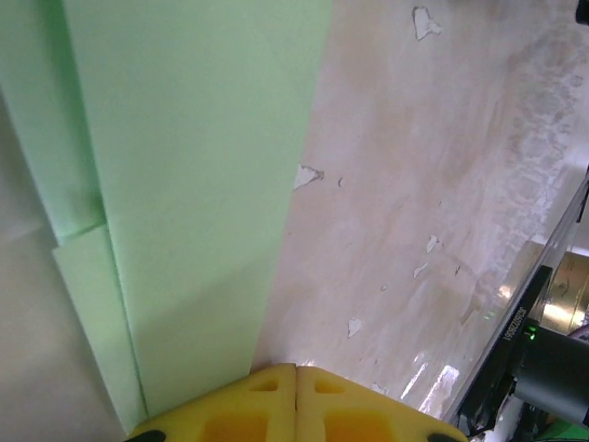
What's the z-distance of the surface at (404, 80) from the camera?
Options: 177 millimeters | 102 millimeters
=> 102 millimeters
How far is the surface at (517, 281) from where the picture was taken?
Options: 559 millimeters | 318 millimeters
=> 318 millimeters
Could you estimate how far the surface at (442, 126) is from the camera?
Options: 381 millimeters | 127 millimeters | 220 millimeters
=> 127 millimeters
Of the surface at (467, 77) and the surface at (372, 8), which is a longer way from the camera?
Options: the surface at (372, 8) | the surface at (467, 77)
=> the surface at (467, 77)
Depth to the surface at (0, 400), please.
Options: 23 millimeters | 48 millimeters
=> 48 millimeters
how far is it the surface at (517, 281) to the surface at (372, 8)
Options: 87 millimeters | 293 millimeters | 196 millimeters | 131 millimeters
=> 293 millimeters
